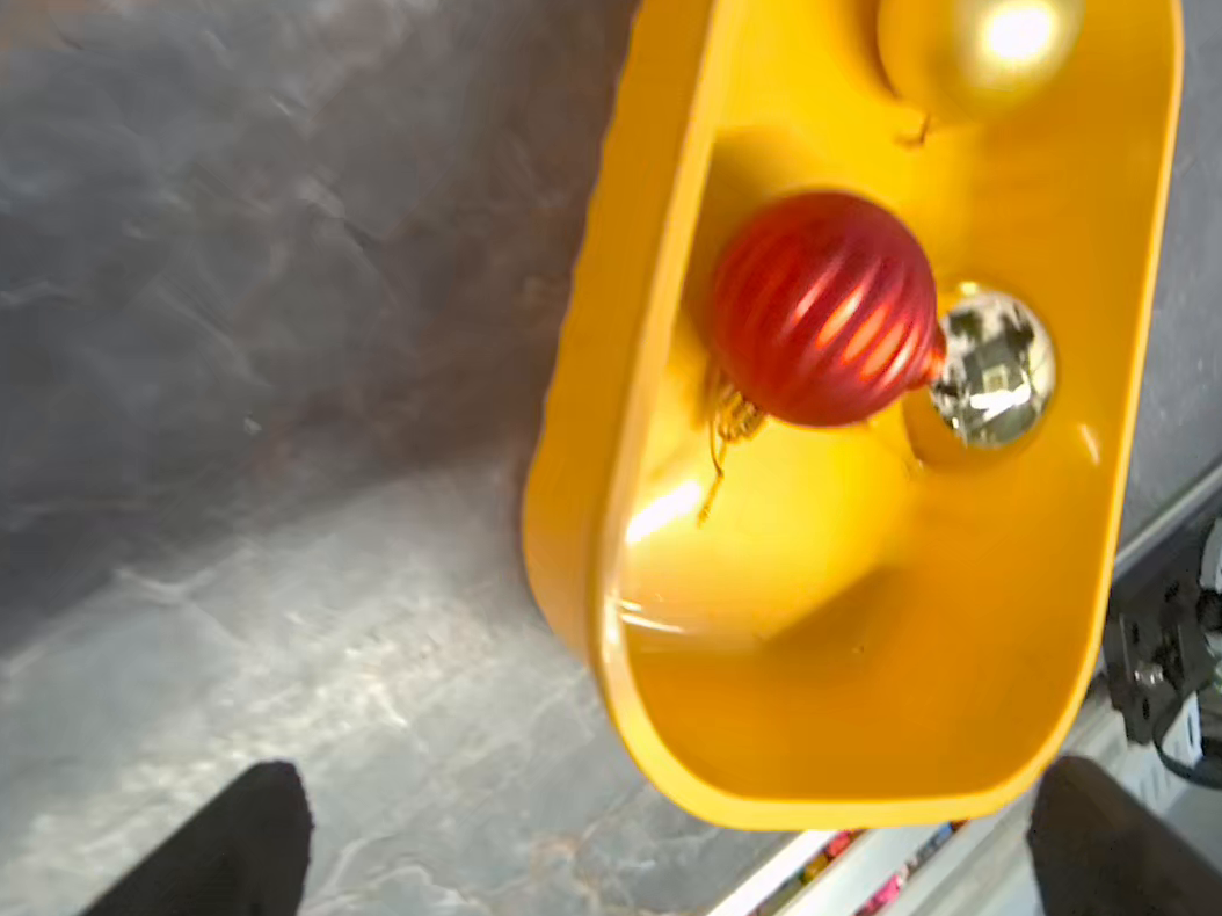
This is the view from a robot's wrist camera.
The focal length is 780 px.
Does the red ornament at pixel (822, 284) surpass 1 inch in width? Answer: yes
